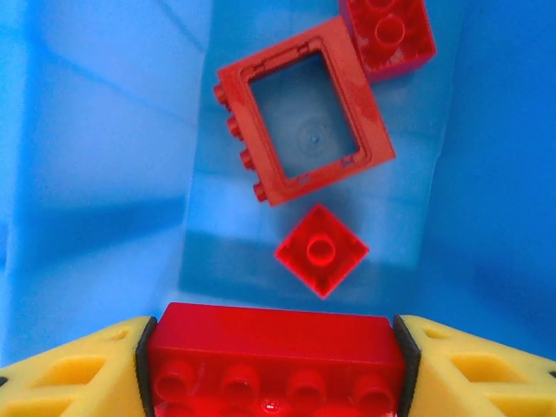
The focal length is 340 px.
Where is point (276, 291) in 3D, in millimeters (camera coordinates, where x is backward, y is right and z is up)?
(-185, 2, -44)

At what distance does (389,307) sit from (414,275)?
2.1 cm

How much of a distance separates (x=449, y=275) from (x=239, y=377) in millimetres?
115

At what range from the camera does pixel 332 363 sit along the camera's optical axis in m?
0.079

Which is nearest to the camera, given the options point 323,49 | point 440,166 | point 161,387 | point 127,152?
point 161,387

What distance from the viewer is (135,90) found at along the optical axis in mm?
122

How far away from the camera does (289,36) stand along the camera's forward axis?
0.173 m

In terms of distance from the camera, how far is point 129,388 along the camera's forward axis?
0.240ft

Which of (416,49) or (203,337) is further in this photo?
(416,49)

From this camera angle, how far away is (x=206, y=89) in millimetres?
178

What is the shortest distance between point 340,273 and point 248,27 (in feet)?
0.432

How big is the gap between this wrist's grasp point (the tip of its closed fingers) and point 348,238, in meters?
0.077

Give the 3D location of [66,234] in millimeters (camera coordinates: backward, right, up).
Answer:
(-99, -60, -7)

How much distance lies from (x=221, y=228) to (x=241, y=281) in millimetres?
31

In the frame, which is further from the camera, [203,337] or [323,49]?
[323,49]

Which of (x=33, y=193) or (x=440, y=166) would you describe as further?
(x=440, y=166)

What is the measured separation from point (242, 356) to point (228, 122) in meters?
0.105

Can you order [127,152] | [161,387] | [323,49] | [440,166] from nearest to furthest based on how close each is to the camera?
[161,387]
[127,152]
[323,49]
[440,166]

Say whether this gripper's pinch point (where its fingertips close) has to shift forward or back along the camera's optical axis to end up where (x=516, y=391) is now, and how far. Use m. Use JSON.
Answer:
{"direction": "back", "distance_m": 0.036}

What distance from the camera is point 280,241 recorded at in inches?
7.17

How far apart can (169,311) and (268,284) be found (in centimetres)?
9.7

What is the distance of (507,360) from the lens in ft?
0.222

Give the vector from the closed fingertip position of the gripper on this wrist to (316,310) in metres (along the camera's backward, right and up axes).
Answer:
(-0.092, 0.023, -0.020)

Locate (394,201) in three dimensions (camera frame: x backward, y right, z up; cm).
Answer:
(-17.5, 6.3, 0.4)

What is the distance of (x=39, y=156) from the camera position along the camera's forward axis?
0.085 meters

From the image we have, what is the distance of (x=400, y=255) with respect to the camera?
0.177m

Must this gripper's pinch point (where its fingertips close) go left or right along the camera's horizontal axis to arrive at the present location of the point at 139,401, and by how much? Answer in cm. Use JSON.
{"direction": "left", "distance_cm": 3.2}
